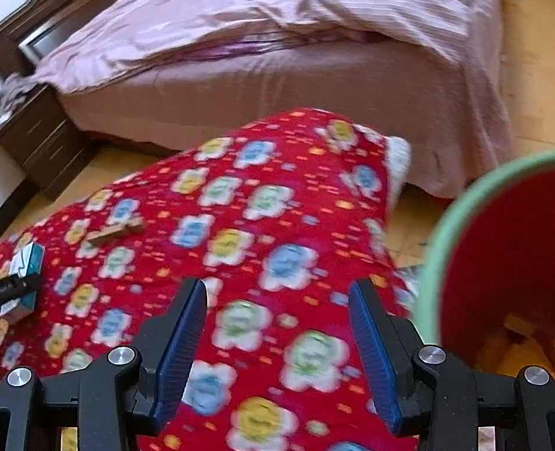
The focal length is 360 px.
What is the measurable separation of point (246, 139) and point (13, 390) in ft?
1.129

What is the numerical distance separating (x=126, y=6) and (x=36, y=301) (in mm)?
2032

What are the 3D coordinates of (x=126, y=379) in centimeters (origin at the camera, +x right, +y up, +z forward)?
(-3.4, -3.5, 7.2)

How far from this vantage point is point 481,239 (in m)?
0.221

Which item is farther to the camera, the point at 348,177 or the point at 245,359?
the point at 348,177

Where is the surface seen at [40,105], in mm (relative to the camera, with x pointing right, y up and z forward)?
(-1215, 582, 1482)

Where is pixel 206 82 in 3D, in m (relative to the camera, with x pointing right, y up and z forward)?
(-0.192, 0.383, 0.911)

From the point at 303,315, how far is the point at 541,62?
1536mm

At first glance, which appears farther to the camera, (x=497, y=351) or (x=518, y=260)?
(x=497, y=351)

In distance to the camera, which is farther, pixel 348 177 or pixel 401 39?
pixel 401 39

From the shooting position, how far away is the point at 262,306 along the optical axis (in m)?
0.240

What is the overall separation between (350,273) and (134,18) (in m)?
1.895

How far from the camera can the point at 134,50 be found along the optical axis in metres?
1.150

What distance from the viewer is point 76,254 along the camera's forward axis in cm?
35.9

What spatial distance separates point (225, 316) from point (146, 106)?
1114 mm

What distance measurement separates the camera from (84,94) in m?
1.351

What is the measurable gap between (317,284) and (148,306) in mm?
140

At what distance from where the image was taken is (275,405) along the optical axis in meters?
0.194

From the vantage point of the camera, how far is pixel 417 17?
1.759 ft

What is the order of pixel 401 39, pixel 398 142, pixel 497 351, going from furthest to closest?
pixel 401 39 > pixel 398 142 > pixel 497 351

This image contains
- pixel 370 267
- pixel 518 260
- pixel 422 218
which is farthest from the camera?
pixel 422 218

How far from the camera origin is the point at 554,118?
90.2cm

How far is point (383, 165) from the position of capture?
41.9 cm
